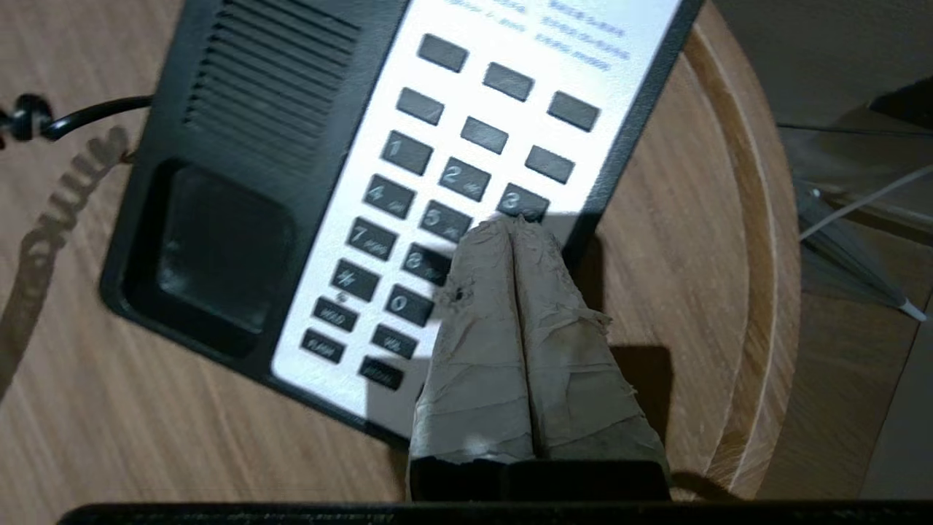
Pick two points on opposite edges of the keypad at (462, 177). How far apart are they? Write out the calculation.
Physical size ≈ 1.4 cm
Edge pixels: (444, 169), (485, 188)
Size in pixels = √((485 − 444)² + (188 − 169)²) = 45 px
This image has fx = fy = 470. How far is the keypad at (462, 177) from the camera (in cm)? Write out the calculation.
Depth = focal length × physical size ÷ size in pixels = 470 × 1.4 ÷ 45 = 14.6 cm
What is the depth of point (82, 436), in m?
0.203
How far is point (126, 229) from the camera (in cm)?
16.3
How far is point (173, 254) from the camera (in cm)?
17.1
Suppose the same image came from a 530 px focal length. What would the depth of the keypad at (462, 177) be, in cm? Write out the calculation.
Depth = focal length × physical size ÷ size in pixels = 530 × 1.4 ÷ 45 = 16.5 cm
